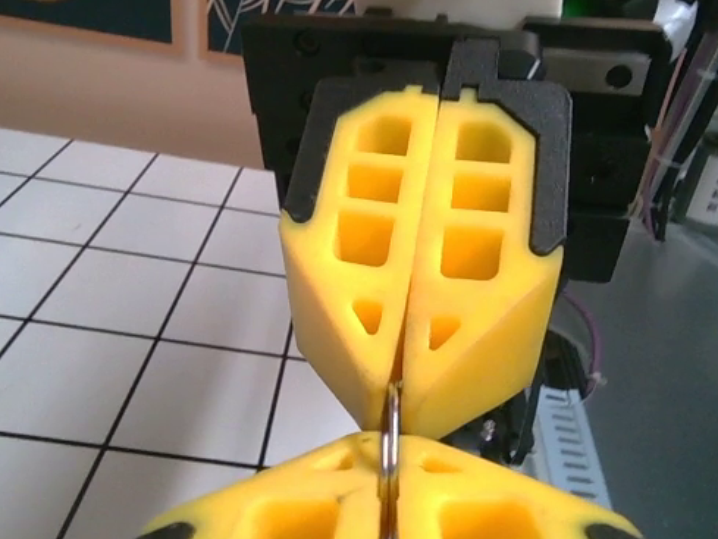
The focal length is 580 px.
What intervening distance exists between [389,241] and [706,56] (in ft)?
2.214

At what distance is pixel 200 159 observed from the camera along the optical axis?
0.751 meters

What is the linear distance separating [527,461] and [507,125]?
0.361m

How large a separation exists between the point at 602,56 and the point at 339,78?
6.3 centimetres

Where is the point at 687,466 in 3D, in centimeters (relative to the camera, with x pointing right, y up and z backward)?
(24.7, -14.8, -42.9)

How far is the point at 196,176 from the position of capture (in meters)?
0.659

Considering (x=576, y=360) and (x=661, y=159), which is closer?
(x=576, y=360)

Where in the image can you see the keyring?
(391, 420)

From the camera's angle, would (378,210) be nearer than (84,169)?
Yes

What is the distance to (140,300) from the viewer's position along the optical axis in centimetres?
49.1

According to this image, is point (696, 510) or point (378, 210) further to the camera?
point (696, 510)

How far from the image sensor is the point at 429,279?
0.317 feet

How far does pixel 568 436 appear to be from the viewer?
0.437m

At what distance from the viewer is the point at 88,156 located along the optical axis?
0.663 meters

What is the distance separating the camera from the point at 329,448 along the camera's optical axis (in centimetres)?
8.5

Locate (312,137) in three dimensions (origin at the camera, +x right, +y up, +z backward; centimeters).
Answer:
(-0.9, 2.6, -11.4)

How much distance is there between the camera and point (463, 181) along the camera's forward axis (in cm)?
10.7

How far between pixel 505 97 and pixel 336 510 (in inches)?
3.26
